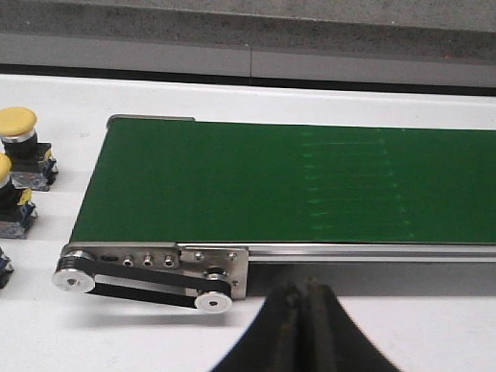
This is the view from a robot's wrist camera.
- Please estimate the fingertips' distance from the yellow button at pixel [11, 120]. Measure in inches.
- 16.0 inches
